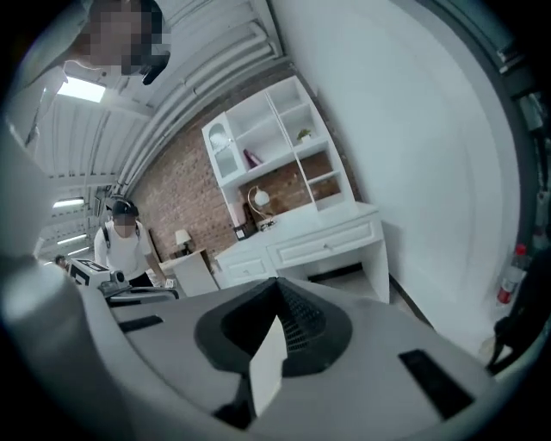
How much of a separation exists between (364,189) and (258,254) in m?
0.98

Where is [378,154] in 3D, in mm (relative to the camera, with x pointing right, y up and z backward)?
(555, 348, -596)

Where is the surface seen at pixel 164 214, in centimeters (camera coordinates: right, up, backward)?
(-187.1, 1.8, -170.0)

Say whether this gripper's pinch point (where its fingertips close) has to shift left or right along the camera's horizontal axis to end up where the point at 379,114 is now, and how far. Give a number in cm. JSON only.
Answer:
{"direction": "right", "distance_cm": 46.7}

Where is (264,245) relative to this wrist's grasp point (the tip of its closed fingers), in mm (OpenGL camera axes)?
(-80, -108, -603)

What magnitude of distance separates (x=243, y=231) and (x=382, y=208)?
1.08 m

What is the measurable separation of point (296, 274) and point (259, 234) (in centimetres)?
44.7

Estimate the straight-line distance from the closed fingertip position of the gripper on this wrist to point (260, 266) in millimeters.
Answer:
675

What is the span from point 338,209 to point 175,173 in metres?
2.11

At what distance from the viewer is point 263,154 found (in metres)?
1.17

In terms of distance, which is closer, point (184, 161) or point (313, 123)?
point (313, 123)

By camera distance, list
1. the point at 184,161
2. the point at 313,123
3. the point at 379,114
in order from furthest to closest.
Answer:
the point at 184,161 → the point at 313,123 → the point at 379,114

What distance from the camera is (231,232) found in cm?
148.3

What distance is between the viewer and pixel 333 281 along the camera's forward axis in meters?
1.21

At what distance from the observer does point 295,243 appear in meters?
0.65

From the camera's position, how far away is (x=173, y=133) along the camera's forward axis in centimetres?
140.6

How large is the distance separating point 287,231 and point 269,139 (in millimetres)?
896

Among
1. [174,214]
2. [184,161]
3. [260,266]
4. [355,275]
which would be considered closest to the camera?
[260,266]

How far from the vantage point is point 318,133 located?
975 mm

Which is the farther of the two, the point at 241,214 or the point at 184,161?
the point at 184,161

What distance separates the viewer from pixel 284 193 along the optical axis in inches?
50.35

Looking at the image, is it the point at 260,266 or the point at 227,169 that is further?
the point at 227,169

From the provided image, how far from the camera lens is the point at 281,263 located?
2.272 feet

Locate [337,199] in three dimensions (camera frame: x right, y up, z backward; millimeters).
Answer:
(495, 143, -1065)

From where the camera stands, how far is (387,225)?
0.76 m

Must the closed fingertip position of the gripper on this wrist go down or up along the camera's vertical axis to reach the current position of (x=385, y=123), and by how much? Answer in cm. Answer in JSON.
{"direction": "up", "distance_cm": 47.4}

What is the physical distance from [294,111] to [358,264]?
153.5 centimetres
